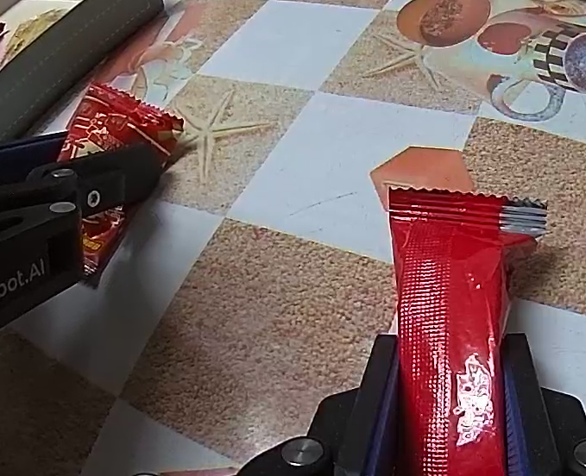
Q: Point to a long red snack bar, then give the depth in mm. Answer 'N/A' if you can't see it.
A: (458, 352), 99 millimeters
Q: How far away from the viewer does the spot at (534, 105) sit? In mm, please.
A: 168 millimeters
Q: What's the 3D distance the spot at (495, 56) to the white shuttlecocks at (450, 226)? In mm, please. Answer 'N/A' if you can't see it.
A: N/A
